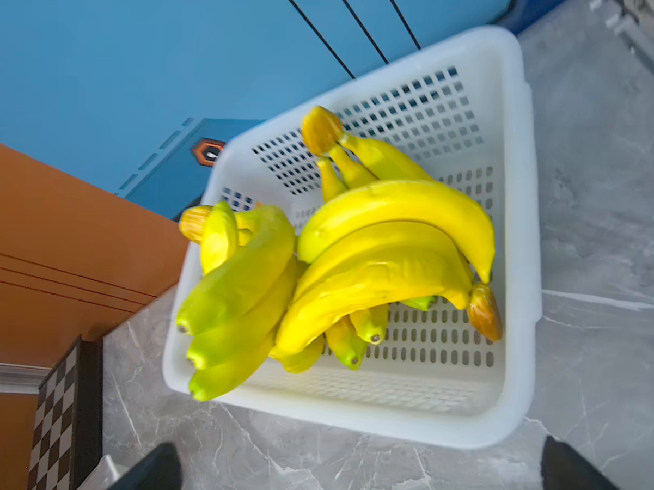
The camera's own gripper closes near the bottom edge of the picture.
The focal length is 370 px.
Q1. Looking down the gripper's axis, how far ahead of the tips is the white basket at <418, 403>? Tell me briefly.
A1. 10.8 centimeters forward.

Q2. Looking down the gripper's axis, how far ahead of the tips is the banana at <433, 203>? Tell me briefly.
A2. 19.2 centimeters forward.

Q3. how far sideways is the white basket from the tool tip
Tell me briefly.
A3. Close to 3.5 centimeters to the right.

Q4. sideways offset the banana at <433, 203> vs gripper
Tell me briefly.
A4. I'd say 5.0 centimeters to the right.

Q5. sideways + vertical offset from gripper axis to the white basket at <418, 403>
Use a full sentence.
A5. It's 3.5 centimeters to the right and 9.6 centimeters down in the gripper's frame.

